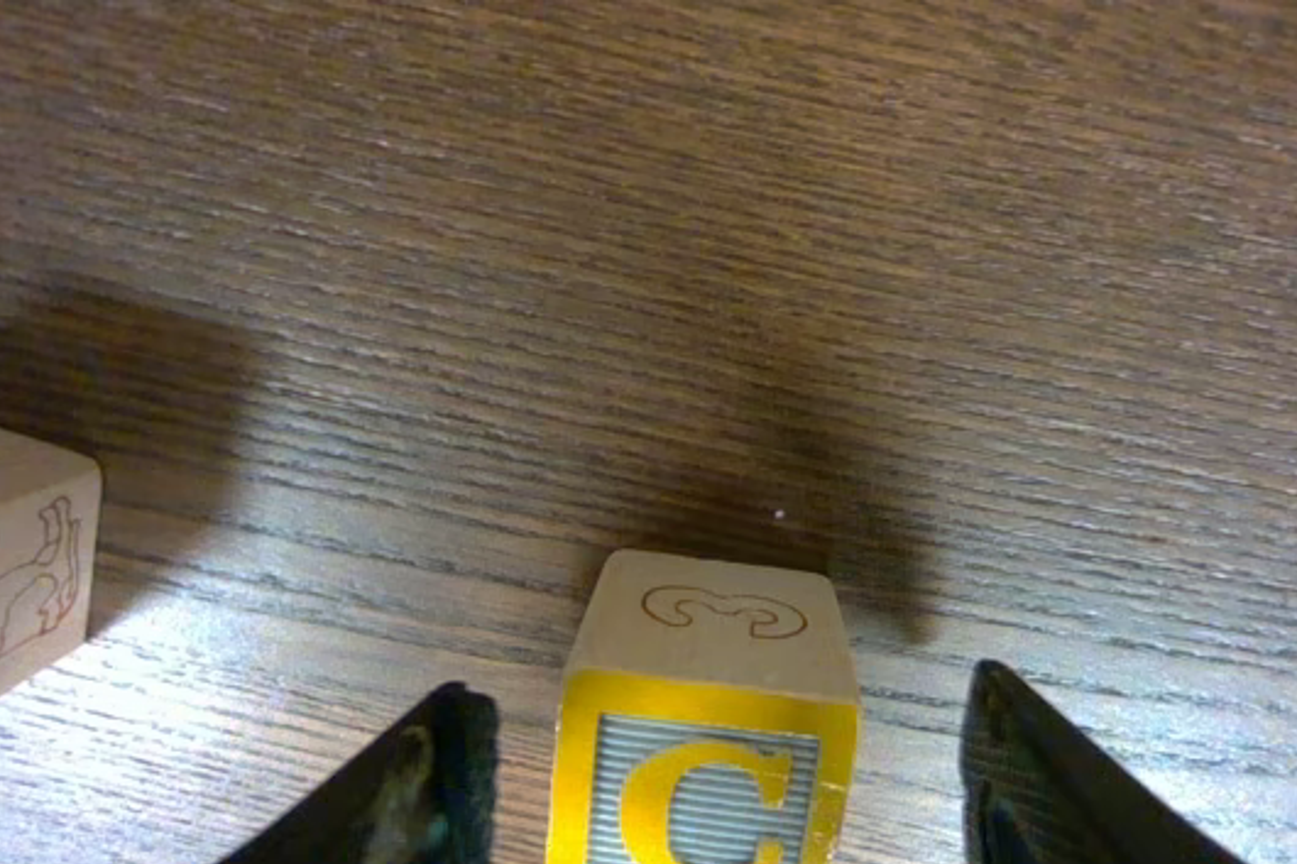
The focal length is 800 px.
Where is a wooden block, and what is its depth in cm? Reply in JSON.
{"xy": [708, 713], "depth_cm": 7.7}
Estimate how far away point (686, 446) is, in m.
0.103
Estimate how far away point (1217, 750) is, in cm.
11.0
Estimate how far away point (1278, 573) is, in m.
0.103
